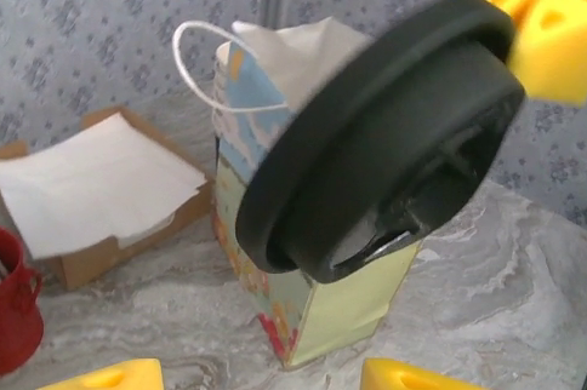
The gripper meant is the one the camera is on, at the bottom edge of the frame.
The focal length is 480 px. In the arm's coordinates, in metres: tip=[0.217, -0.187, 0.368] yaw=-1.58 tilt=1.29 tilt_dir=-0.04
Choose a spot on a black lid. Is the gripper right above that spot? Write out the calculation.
Black lid: pixel (382, 147)
Where the gripper would land: below the picture
Gap right in the picture: about 0.021 m
Gap up in the picture: about 0.031 m
Picture right, in the arm's axes = (cos(yaw), sin(yaw)) = (cos(-1.58), sin(-1.58)) = (-0.009, -1.000)
Picture up, in the arm's axes = (-sin(yaw), cos(yaw)) = (1.000, -0.009)
Move = gap right * picture right + gap up * picture up = 0.021 * (-0.009, -1.000) + 0.031 * (1.000, -0.009) = (0.031, -0.021) m
Target = tip + move = (0.217, -0.187) + (0.031, -0.021) = (0.248, -0.208) m
Distance to move = sqrt(0.031^2 + (-0.021)^2) = 0.037 m
Lined up (within 0.02 m)? 0.037 >= 0.02, so no
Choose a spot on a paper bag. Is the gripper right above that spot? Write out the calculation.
Paper bag: pixel (345, 305)
Where the gripper would land: below the picture
Gap right in the picture: about 0.100 m
Gap up in the picture: about 0.212 m
Picture right, in the arm's axes = (cos(yaw), sin(yaw)) = (cos(-1.58), sin(-1.58)) = (-0.009, -1.000)
Picture up, in the arm's axes = (-sin(yaw), cos(yaw)) = (1.000, -0.009)
Move = gap right * picture right + gap up * picture up = 0.100 * (-0.009, -1.000) + 0.212 * (1.000, -0.009) = (0.211, -0.102) m
Target = tip + move = (0.217, -0.187) + (0.211, -0.102) = (0.428, -0.289) m
Distance to move = sqrt(0.211^2 + (-0.102)^2) = 0.234 m
Lined up (within 0.02 m)? 0.234 >= 0.02, so no
